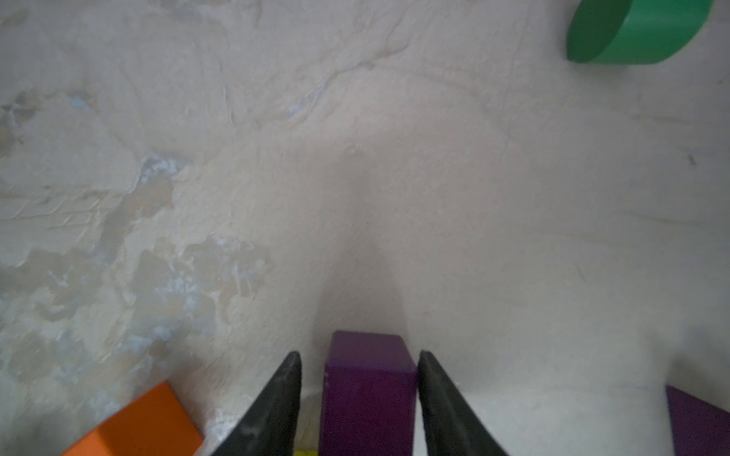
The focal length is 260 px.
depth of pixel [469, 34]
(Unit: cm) 12.0cm
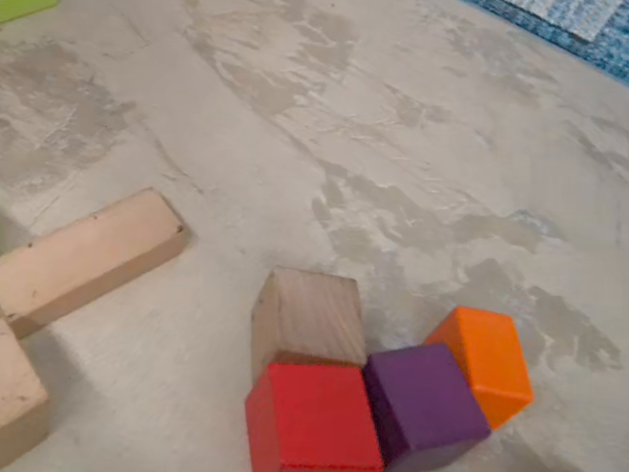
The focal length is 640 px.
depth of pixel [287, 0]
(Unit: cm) 38.3cm
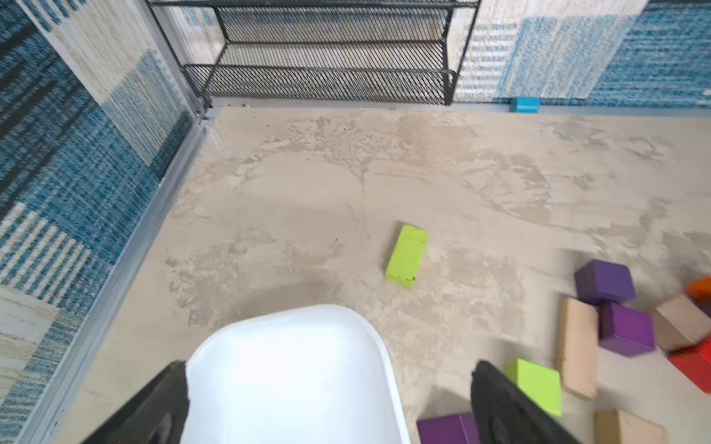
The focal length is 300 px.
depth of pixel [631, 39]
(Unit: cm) 40.2cm
